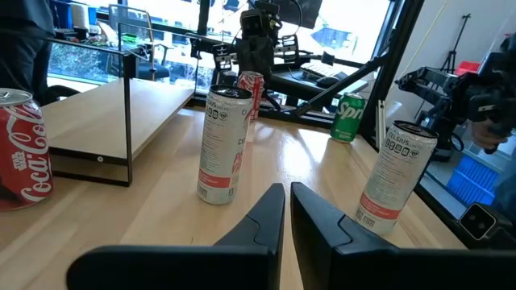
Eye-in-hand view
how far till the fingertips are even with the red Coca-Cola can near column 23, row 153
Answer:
The red Coca-Cola can near column 23, row 153 is 6.0 in ahead.
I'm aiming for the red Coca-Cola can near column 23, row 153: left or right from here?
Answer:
Left, judging by the image.
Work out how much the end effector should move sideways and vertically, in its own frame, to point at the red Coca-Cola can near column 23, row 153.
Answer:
Move the gripper 10.1 in to the left and 1.6 in down.
